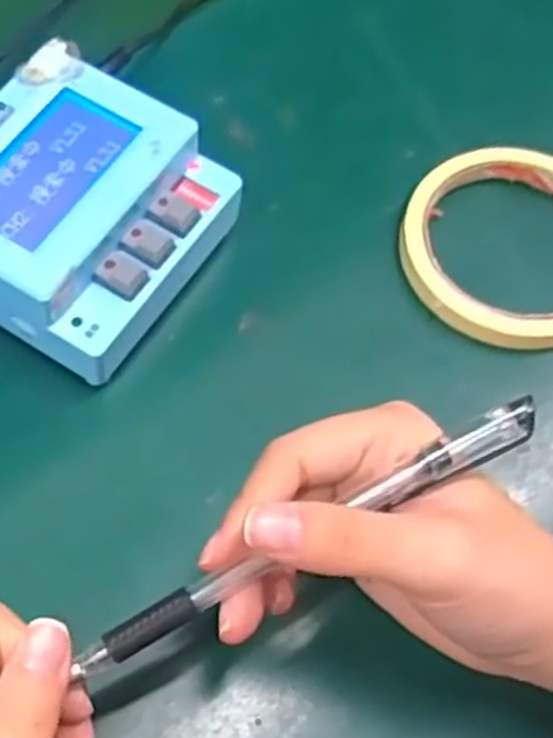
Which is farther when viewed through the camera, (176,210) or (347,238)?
(347,238)

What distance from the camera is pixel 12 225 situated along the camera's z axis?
0.339 m

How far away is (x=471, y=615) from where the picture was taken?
0.818 feet

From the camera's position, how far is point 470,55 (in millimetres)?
464

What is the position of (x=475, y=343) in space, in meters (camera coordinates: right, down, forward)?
(0.079, -0.008, 0.388)

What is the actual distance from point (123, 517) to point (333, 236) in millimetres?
152

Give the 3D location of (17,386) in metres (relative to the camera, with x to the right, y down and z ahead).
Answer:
(-0.103, 0.007, 0.352)

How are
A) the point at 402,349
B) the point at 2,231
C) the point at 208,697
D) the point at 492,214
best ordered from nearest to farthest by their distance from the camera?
the point at 208,697 < the point at 2,231 < the point at 402,349 < the point at 492,214

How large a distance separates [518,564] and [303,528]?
0.061m

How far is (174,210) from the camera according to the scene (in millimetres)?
362

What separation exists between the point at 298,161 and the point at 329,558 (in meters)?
0.232

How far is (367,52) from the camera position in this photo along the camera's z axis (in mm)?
459

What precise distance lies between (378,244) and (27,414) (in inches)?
6.53

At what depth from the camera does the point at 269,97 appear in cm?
44.1

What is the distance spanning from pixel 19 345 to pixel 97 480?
0.063m

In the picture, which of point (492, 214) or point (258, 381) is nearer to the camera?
point (258, 381)

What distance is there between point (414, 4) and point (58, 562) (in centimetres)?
31.9

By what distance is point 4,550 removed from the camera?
333 mm

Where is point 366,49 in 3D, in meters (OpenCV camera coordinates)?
(0.039, -0.146, 0.460)

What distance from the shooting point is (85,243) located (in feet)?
1.102

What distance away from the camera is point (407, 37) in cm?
46.7

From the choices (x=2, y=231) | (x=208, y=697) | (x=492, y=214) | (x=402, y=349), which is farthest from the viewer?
(x=492, y=214)
